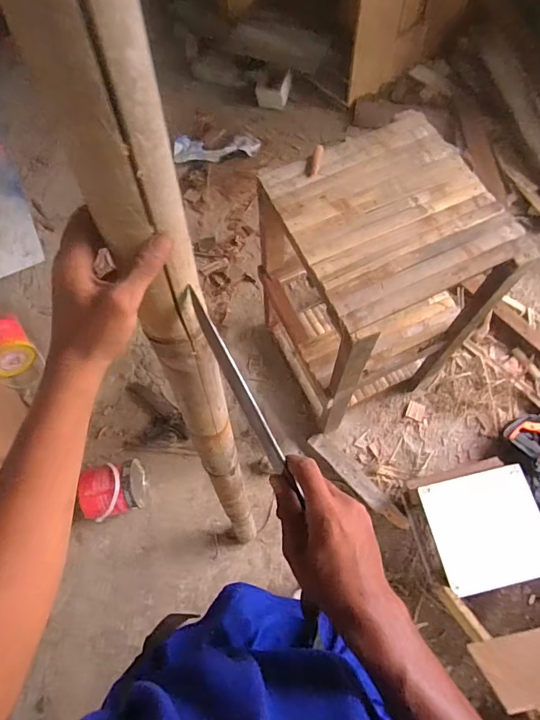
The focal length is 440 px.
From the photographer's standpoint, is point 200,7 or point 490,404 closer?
point 490,404

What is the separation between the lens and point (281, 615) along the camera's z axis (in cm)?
46.7

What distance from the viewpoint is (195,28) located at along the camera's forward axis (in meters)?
2.231

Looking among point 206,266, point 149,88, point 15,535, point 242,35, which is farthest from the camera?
point 242,35

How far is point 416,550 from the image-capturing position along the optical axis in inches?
51.62

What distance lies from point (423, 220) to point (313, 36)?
1.826 meters

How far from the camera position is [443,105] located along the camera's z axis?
1.959m

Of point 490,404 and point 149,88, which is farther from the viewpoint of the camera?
point 490,404

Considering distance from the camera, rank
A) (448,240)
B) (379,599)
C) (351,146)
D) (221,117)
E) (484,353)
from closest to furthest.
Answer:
1. (379,599)
2. (448,240)
3. (351,146)
4. (484,353)
5. (221,117)

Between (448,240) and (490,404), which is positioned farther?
(490,404)

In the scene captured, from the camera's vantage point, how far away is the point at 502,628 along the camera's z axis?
1.279 metres

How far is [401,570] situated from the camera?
1.346 m

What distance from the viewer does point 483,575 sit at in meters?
1.139

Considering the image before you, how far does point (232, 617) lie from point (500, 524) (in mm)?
977

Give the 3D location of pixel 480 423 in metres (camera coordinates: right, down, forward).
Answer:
(0.699, 0.212, 1.473)

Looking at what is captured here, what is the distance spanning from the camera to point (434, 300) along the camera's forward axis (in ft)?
3.925

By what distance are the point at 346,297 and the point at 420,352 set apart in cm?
46.3

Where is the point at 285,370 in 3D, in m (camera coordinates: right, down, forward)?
(0.053, 0.037, 1.542)

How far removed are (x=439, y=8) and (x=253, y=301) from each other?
1.523 metres

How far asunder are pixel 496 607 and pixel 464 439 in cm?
48.4

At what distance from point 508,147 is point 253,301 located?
1260mm

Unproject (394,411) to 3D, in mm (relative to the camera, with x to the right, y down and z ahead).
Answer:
(423, 175, 1503)

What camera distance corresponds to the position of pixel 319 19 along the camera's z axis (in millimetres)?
2085
